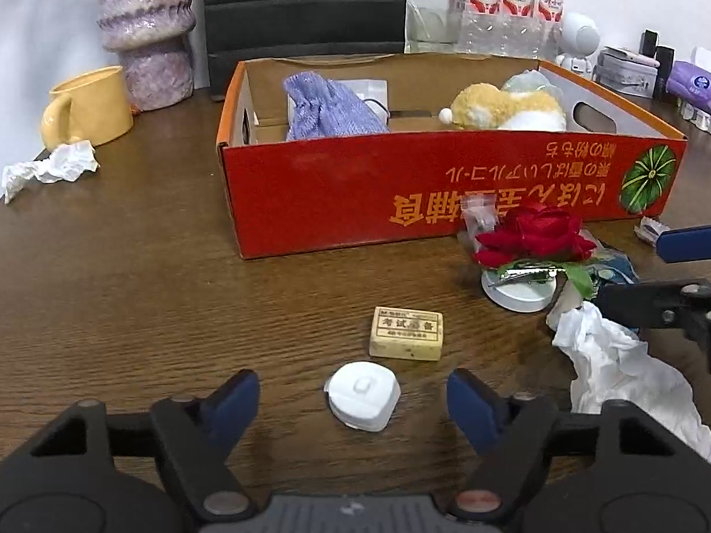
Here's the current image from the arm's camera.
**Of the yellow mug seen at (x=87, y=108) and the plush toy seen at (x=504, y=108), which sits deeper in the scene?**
The yellow mug.

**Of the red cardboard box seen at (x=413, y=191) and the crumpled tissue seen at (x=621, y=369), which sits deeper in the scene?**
The red cardboard box.

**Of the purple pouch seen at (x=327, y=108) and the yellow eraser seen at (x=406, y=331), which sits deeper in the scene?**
The purple pouch.

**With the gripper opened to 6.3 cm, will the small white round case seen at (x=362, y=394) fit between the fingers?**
Yes.

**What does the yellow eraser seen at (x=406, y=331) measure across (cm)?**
2.3 cm.

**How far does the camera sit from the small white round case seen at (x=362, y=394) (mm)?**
163 mm.

